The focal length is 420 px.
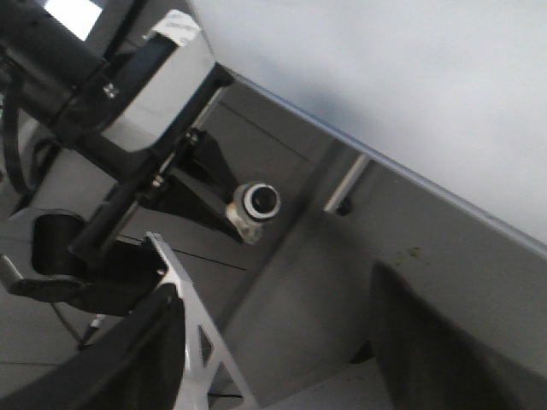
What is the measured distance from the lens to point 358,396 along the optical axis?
0.75 metres

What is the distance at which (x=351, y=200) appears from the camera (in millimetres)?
1247

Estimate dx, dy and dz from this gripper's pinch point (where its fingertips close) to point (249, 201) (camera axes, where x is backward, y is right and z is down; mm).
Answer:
(-158, -17, -28)

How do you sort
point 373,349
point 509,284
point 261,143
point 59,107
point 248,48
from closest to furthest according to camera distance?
1. point 373,349
2. point 59,107
3. point 248,48
4. point 509,284
5. point 261,143

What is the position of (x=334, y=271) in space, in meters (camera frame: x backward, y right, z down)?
(-1.202, 0.182, 0.217)

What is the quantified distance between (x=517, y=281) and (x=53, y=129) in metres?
0.96

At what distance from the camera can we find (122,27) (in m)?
0.83

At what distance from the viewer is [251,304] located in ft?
4.43

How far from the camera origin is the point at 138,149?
0.23m

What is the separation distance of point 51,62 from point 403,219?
1.01 metres

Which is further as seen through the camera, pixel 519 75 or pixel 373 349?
pixel 519 75

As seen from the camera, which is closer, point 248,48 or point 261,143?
point 248,48

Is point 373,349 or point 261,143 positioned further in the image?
point 261,143

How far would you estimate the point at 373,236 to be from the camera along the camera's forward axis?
116.1cm

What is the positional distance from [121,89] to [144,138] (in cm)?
2.7

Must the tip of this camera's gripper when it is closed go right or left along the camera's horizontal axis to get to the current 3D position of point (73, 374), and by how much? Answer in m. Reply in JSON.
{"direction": "left", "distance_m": 0.036}

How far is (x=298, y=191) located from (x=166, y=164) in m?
1.06

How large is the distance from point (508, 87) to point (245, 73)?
46.7cm

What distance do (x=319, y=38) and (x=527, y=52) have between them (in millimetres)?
230

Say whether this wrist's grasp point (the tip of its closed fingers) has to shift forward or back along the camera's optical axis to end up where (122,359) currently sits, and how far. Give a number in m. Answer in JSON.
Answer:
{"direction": "back", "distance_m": 0.041}

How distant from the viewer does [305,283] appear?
4.102 ft

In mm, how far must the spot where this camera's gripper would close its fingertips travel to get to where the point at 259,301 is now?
1256

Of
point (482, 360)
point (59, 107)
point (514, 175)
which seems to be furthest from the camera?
point (514, 175)

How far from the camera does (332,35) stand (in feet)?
1.43

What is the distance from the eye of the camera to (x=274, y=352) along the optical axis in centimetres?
123.7

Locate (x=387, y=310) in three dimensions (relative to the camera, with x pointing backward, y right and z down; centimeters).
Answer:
(-10.0, 2.8, 2.7)

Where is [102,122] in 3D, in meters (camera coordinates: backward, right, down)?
(-0.217, -0.086, -0.037)
